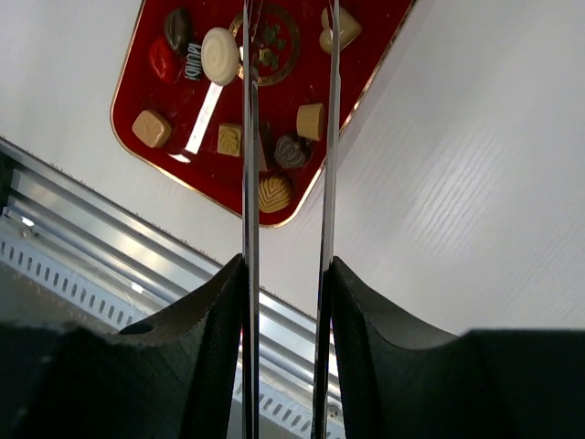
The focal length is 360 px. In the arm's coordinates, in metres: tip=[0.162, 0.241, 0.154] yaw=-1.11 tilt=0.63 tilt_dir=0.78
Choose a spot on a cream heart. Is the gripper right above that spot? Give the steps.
Cream heart: at (350, 27)
Spot straight below the gripper: (330, 195)
Offset right in the image ≈ 0.011 m
Offset up in the image ≈ 0.115 m
Image right, in the arm's axes = (cos(yaw), sin(yaw)) = (cos(-1.11), sin(-1.11)) = (0.445, -0.896)
Image up, in the arm's axes = (-sin(yaw), cos(yaw)) = (0.896, 0.445)
Move = offset right × image right + offset up × image up = 0.011 × (0.445, -0.896) + 0.115 × (0.896, 0.445) = (0.108, 0.041) m
Goal = tip + move = (0.162, 0.241) + (0.108, 0.041) = (0.270, 0.282) m
Distance to move = √(0.108² + 0.041²) = 0.116 m
Lined up (within 0.02 m)? 0.116 ≥ 0.02, so no
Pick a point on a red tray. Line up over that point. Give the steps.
Red tray: at (212, 173)
Spot straight below the gripper: (330, 195)
Offset right in the image ≈ -0.097 m
Offset up in the image ≈ 0.014 m
Image right, in the arm's axes = (cos(yaw), sin(yaw)) = (cos(-1.11), sin(-1.11)) = (0.445, -0.896)
Image up, in the arm's axes = (-sin(yaw), cos(yaw)) = (0.896, 0.445)
Move = offset right × image right + offset up × image up = -0.097 × (0.445, -0.896) + 0.014 × (0.896, 0.445) = (-0.031, 0.093) m
Goal = tip + move = (0.162, 0.241) + (-0.031, 0.093) = (0.131, 0.334) m
Distance to move = √((-0.031)² + 0.093²) = 0.098 m
Lined up before moving (within 0.02 m)? 0.098 ≥ 0.02, so no
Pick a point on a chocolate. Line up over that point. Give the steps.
Chocolate: at (177, 23)
Spot straight below the gripper: (330, 195)
Offset right in the image ≈ -0.111 m
Offset up in the image ≈ 0.122 m
Image right, in the arm's axes = (cos(yaw), sin(yaw)) = (cos(-1.11), sin(-1.11)) = (0.445, -0.896)
Image up, in the arm's axes = (-sin(yaw), cos(yaw)) = (0.896, 0.445)
Move = offset right × image right + offset up × image up = -0.111 × (0.445, -0.896) + 0.122 × (0.896, 0.445) = (0.060, 0.154) m
Goal = tip + move = (0.162, 0.241) + (0.060, 0.154) = (0.222, 0.395) m
Distance to move = √(0.060² + 0.154²) = 0.165 m
Lined up before moving (within 0.02 m)? 0.165 ≥ 0.02, so no
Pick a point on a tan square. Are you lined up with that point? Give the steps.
Tan square: at (151, 127)
Spot straight below the gripper: (330, 195)
Offset right in the image ≈ -0.141 m
Offset up in the image ≈ 0.050 m
Image right, in the arm's axes = (cos(yaw), sin(yaw)) = (cos(-1.11), sin(-1.11)) = (0.445, -0.896)
Image up, in the arm's axes = (-sin(yaw), cos(yaw)) = (0.896, 0.445)
Move = offset right × image right + offset up × image up = -0.141 × (0.445, -0.896) + 0.050 × (0.896, 0.445) = (-0.018, 0.149) m
Goal = tip + move = (0.162, 0.241) + (-0.018, 0.149) = (0.144, 0.390) m
Distance to move = √((-0.018)² + 0.149²) = 0.150 m
Lined up (within 0.02 m)? 0.150 ≥ 0.02, so no
